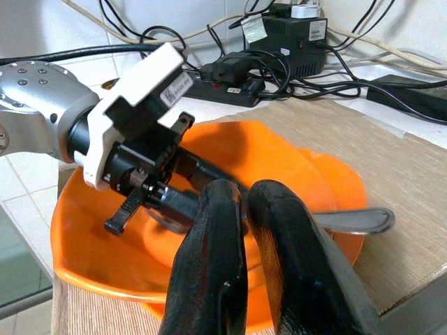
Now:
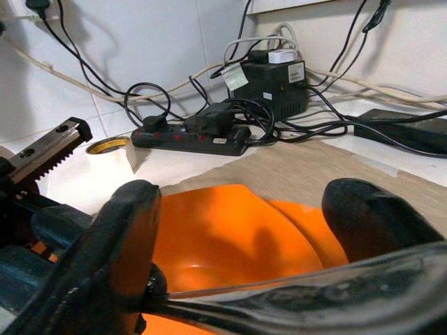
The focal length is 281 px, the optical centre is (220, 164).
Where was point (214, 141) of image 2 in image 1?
[229, 90]
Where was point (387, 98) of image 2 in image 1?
[406, 65]
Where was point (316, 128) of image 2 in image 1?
[330, 87]
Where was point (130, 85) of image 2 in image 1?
[146, 27]
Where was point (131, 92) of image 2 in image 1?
[147, 35]
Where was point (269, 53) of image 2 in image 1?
[293, 6]
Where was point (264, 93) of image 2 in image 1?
[282, 49]
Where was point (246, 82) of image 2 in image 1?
[265, 35]
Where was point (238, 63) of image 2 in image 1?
[259, 15]
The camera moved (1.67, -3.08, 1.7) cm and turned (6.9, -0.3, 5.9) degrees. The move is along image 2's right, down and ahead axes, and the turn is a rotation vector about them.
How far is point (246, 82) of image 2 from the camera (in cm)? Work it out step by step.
Same point in image 1: (265, 35)
Lens distortion: small
Without the rotation = (265, 35) rotated by (-6.9, 0.3, -5.9) degrees = (253, 70)
Disparity in y = 70 - 82 = -12 px
Pixels from centre = 70 - 164 = -94 px
Depth = (focal length · move down - pixels from centre · move ahead) / disparity = (281 · (-3.08) - (-94) · 1.7) / (-12) = (-865.48 - (-159.8)) / (-12) = -705.68 / (-12) = 58.8 cm
